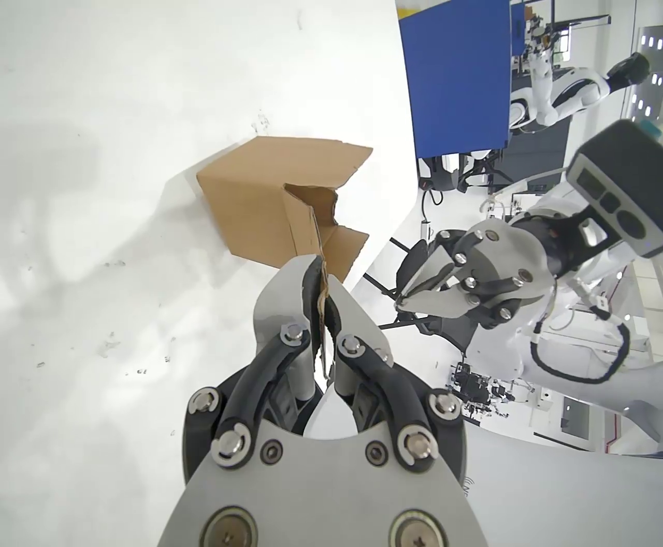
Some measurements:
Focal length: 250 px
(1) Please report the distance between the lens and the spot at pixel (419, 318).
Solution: 1.385 metres
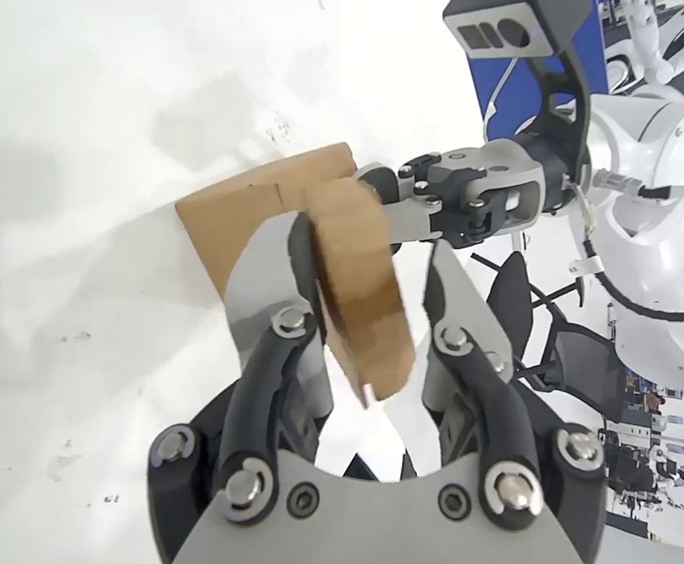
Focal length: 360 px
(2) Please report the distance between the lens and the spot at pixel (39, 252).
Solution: 0.179 metres
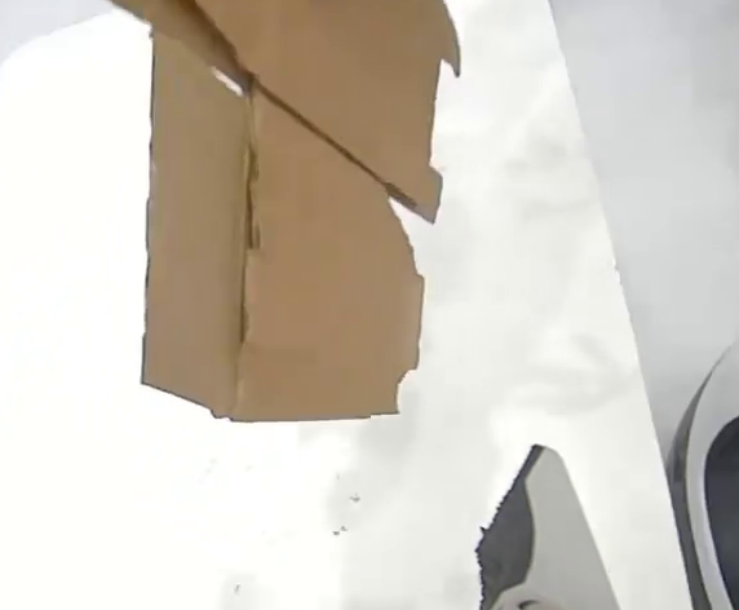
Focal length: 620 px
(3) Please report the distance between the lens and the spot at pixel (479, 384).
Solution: 0.384 metres
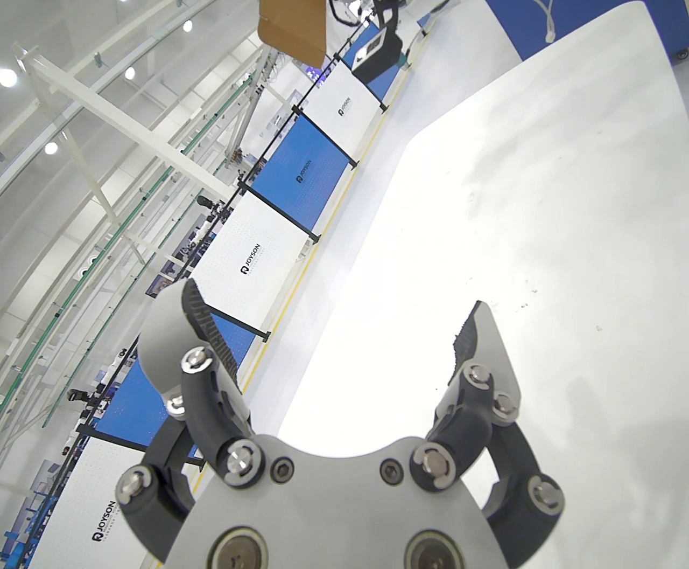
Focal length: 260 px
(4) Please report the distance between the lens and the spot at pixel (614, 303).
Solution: 0.230 metres
